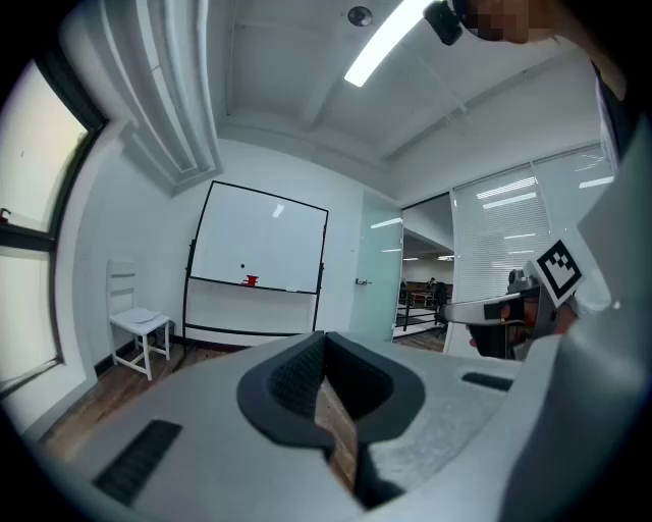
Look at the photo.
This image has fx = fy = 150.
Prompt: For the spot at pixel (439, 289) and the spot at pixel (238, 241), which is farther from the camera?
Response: The farther one is the spot at pixel (439, 289).

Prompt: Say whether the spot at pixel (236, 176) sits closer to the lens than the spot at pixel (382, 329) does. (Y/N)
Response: Y

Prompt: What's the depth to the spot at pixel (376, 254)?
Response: About 2.28m from the camera.

